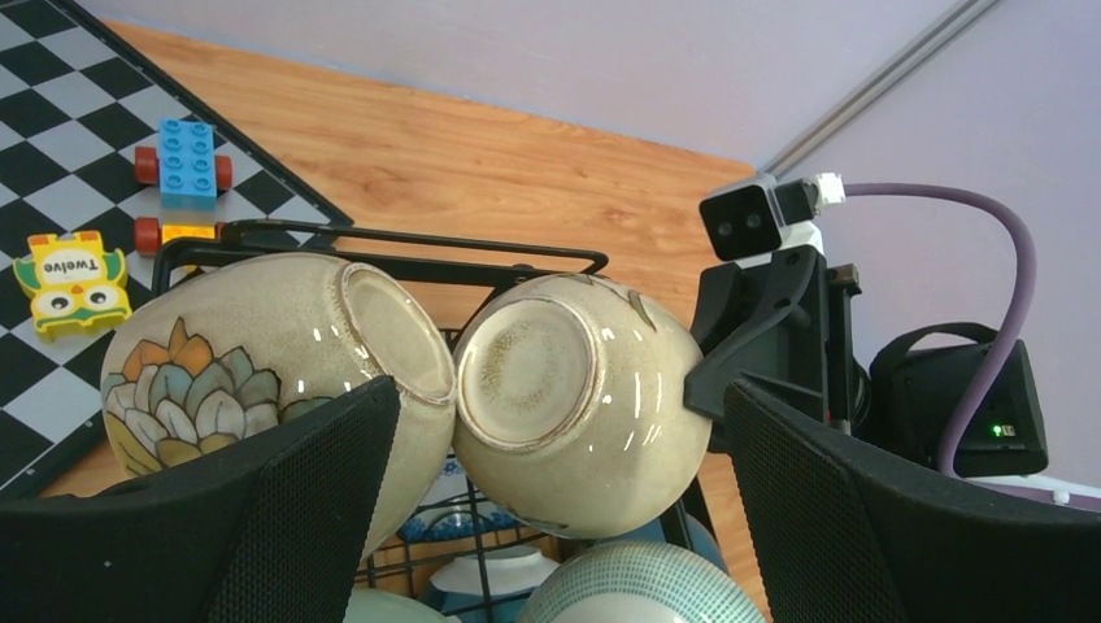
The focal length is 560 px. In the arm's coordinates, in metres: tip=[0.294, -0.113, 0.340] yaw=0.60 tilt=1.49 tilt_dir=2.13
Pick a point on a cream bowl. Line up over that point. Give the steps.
Cream bowl: at (579, 434)
Spot straight below the gripper: (338, 571)
Error right in the image ≈ 0.031 m
Error up in the image ≈ 0.009 m
Image right, in the arm's axes = (cos(yaw), sin(yaw)) = (cos(0.60), sin(0.60)) = (0.825, 0.565)
Image up, in the arm's axes = (-sin(yaw), cos(yaw)) = (-0.565, 0.825)
Move = error right × image right + error up × image up = 0.031 × (0.825, 0.565) + 0.009 × (-0.565, 0.825) = (0.020, 0.025) m
New position = tip + move = (0.294, -0.113) + (0.020, 0.025) = (0.314, -0.088) m
Length of the move = √(0.020² + 0.025²) = 0.032 m
Lined up to begin with (within 0.02 m)? 0.032 ≥ 0.02, so no
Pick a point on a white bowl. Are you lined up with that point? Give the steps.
White bowl: at (636, 580)
Spot straight below the gripper: (338, 571)
Error right in the image ≈ 0.066 m
Error up in the image ≈ -0.033 m
Image right, in the arm's axes = (cos(yaw), sin(yaw)) = (cos(0.60), sin(0.60)) = (0.825, 0.565)
Image up, in the arm's axes = (-sin(yaw), cos(yaw)) = (-0.565, 0.825)
Move = error right × image right + error up × image up = 0.066 × (0.825, 0.565) + (-0.033) × (-0.565, 0.825) = (0.073, 0.010) m
New position = tip + move = (0.294, -0.113) + (0.073, 0.010) = (0.367, -0.103) m
Length of the move = √(0.073² + 0.010²) = 0.074 m
Lined up (within 0.02 m)? 0.074 ≥ 0.02, so no
